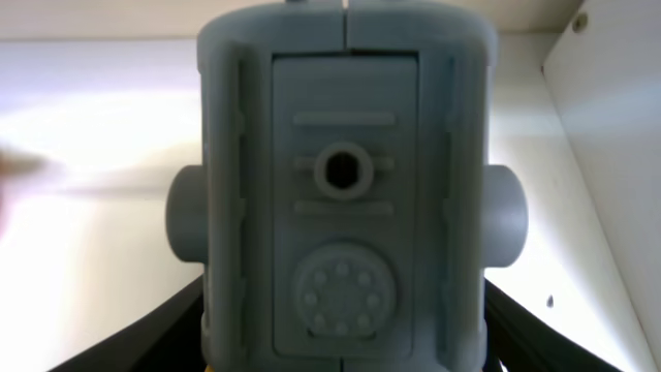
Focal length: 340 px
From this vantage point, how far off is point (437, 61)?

5.6 cm

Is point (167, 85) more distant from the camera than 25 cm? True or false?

false

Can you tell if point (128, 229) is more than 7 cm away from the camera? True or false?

true

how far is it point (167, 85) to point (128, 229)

8.2 cm

